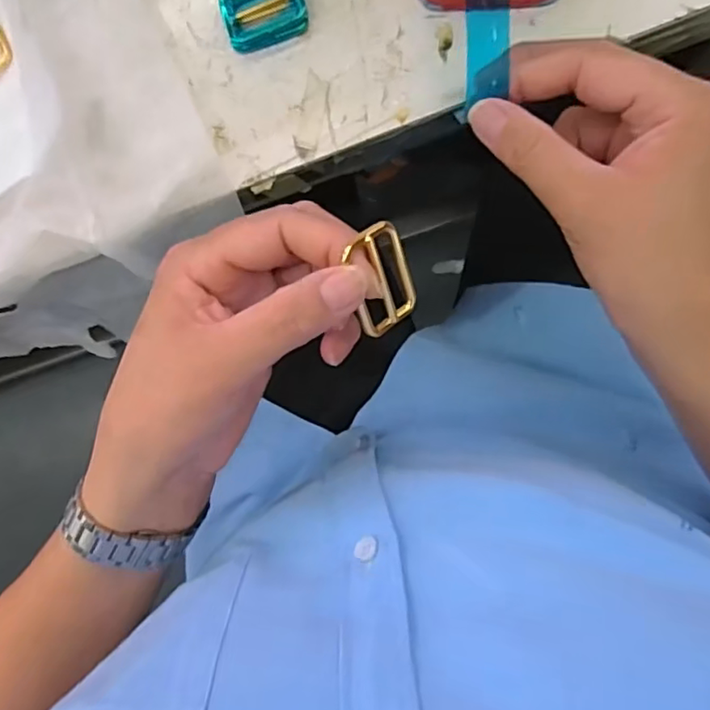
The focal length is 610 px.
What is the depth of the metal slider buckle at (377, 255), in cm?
25.4
